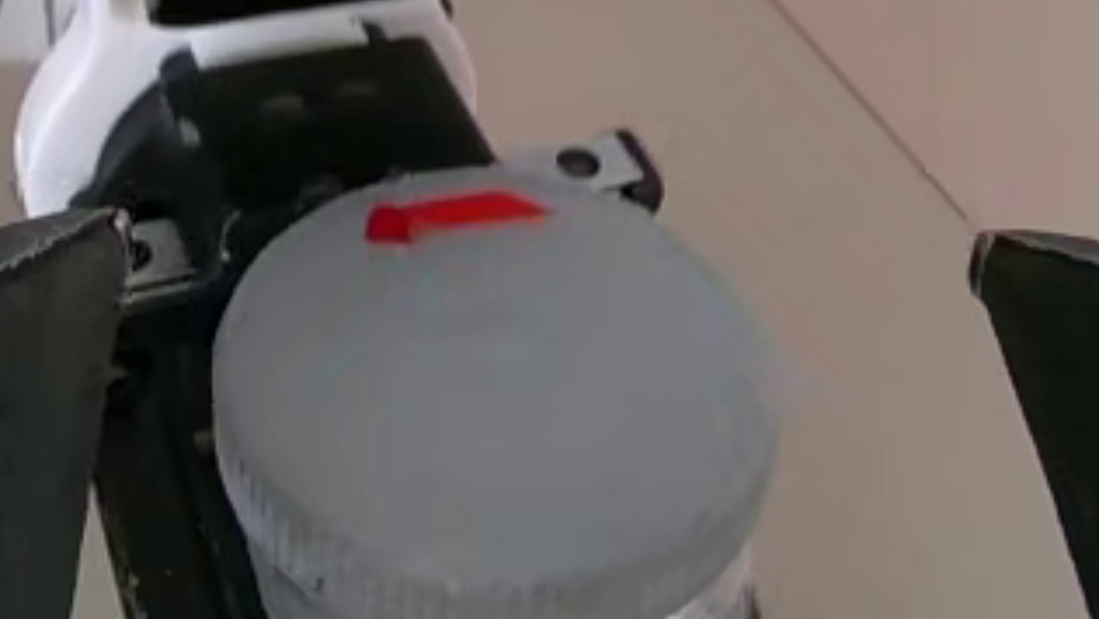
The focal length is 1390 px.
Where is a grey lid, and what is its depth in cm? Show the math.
Location: (502, 429)
Edges: (217, 412), (773, 412)
Size in pixels = 773 - 217 = 556 px
Actual size ≈ 4.5 cm
Depth = focal length · actual size / size in pixels = 1390 · 4.5 / 556 = 11.2 cm
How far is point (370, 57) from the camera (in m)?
0.18
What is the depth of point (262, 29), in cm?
17.4
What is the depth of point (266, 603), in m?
0.12
